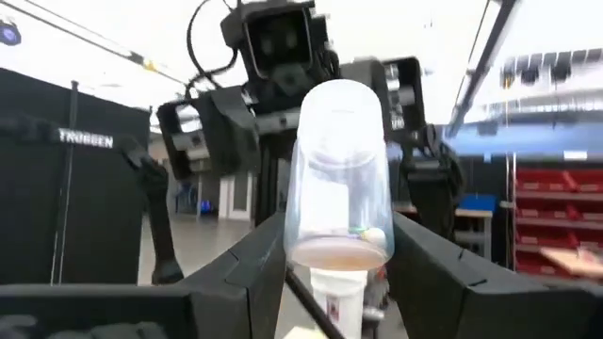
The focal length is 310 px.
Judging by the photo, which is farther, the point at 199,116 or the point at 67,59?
the point at 67,59

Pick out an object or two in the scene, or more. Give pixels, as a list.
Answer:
- clear pale-blue plastic pill bottle [336, 169]

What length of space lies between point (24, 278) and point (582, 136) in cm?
545.0

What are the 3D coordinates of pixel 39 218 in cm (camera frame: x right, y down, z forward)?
(-144.7, 26.3, 165.0)

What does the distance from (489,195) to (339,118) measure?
4260 millimetres

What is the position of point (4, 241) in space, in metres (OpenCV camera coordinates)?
(-1.509, 0.357, 1.523)

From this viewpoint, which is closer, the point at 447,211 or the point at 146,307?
the point at 146,307

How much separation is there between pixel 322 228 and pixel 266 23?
6.98 inches

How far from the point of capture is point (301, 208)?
86 mm

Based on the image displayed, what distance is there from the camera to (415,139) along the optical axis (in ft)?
1.52

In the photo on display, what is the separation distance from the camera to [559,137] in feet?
12.47

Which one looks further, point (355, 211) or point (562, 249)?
point (562, 249)

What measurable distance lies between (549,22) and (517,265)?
102.33 inches

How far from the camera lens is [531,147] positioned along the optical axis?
3.88 meters

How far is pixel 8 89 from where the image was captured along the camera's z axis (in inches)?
58.55

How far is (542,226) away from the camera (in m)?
3.47

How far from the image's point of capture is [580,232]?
3304 mm

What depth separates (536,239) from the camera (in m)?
3.46
